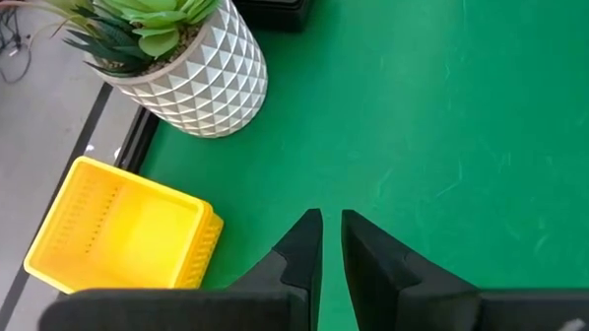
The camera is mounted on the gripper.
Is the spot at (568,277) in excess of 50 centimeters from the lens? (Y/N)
N
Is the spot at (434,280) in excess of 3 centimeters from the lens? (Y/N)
Y
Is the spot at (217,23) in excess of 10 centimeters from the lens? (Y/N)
Y
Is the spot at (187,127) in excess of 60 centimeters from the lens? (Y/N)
N
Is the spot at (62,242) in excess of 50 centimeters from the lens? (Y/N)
N
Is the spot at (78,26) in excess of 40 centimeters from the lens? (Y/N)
N
